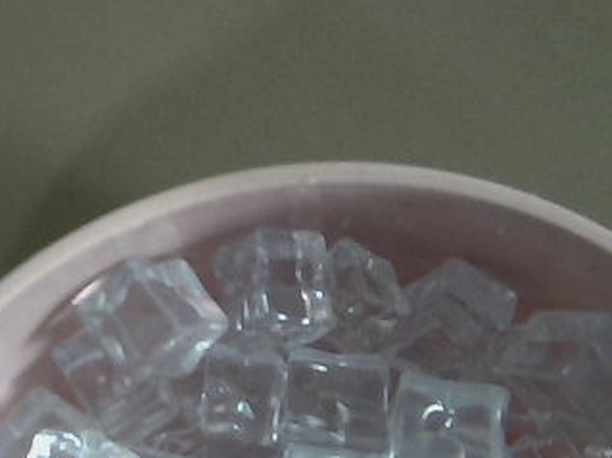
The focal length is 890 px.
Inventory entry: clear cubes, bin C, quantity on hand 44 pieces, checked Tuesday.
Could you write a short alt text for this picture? A pale pinkish round container holding clear cubes, set against a plain grey-green surface.
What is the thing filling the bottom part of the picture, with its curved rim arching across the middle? It's a round, pale pinkish container, like a bowl or tub.
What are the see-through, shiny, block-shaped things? They look like ice cubes, either real or clear plastic ones.
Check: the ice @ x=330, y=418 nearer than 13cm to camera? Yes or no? No.
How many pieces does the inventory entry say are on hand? 44 pieces
